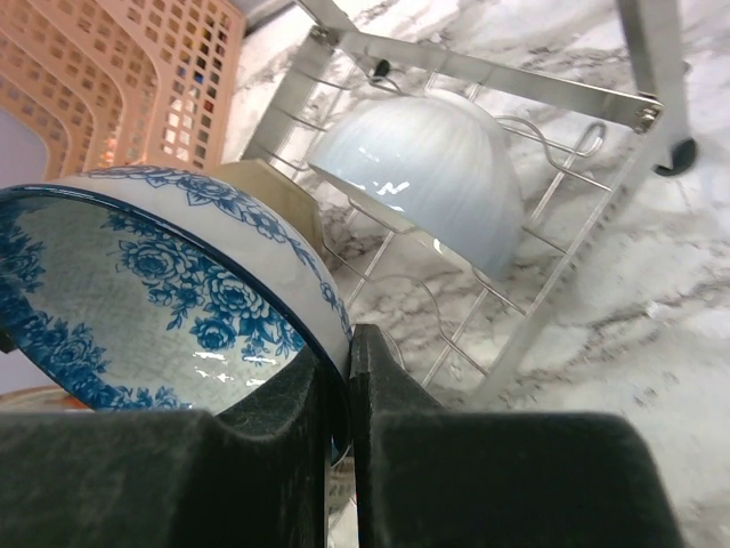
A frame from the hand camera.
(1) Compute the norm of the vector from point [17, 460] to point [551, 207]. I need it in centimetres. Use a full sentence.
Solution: distance from point [17, 460] to point [551, 207] is roughly 29.9 centimetres
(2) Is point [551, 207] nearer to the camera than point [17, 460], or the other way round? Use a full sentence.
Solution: Of point [551, 207] and point [17, 460], the one nearer the lens is point [17, 460].
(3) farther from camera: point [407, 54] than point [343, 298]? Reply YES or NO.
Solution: NO
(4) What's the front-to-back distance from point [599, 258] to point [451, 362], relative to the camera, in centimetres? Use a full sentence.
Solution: Point [451, 362] is farther from the camera than point [599, 258] by 4.0 centimetres.
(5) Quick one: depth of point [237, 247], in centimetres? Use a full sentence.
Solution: The depth of point [237, 247] is 9.5 centimetres.
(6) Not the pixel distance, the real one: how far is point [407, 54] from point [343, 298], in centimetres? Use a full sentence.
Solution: The vector from point [407, 54] to point [343, 298] has a length of 19.0 centimetres.
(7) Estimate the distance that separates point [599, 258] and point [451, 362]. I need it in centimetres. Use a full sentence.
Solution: The distance from point [599, 258] to point [451, 362] is 11.3 centimetres.
